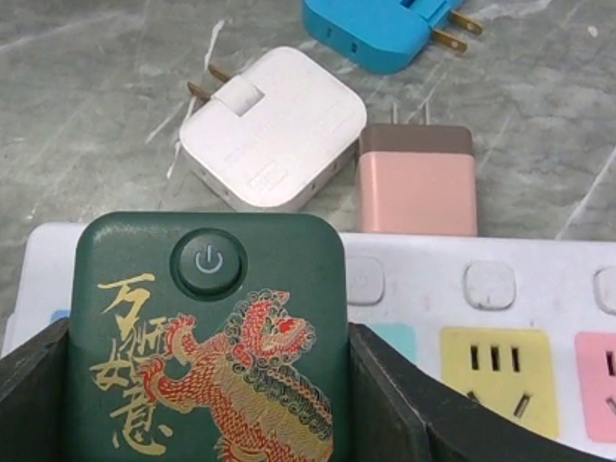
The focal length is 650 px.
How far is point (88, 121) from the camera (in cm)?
27.5
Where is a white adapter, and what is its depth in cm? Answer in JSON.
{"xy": [270, 132], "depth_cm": 25.0}
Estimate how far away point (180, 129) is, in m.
0.25
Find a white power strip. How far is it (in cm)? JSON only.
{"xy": [612, 340], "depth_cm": 20.0}
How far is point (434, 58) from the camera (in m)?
0.28
